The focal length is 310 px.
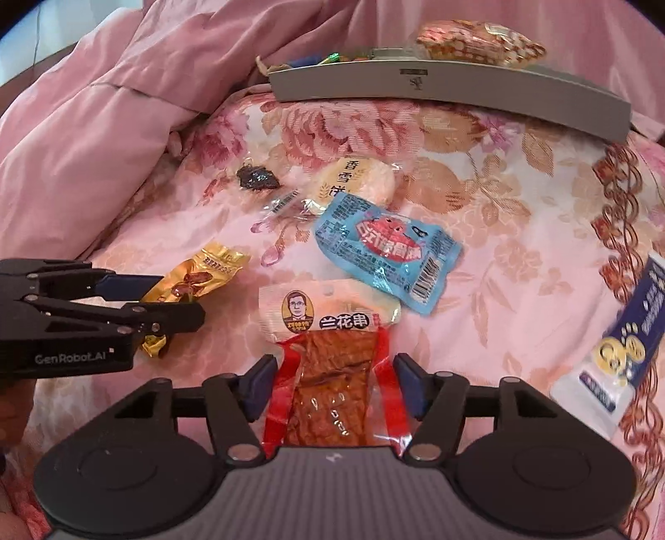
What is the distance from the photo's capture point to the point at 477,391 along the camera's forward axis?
84mm

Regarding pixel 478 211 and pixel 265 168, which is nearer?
pixel 478 211

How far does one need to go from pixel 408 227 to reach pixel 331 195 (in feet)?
0.225

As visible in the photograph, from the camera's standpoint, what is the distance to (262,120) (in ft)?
0.981

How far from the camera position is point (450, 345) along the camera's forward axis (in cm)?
15.4

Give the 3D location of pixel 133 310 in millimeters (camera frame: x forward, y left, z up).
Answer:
(131, 102, -10)

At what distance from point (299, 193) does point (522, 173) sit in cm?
18.4

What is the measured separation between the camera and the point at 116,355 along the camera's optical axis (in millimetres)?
103

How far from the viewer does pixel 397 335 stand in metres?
0.163

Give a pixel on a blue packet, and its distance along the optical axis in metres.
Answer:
(387, 252), 0.182 metres

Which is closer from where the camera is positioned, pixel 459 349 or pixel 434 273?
pixel 459 349

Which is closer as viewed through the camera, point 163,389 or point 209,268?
point 163,389

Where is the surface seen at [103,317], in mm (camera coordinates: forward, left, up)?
(112, 108, -13)

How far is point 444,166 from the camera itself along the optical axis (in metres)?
0.231

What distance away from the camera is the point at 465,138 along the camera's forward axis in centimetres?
21.4

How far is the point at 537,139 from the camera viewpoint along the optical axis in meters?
0.185

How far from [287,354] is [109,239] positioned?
304 millimetres

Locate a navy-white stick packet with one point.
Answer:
(615, 344)

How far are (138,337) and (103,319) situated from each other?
0.020m

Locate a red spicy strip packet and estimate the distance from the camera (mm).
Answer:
(333, 374), 128 mm
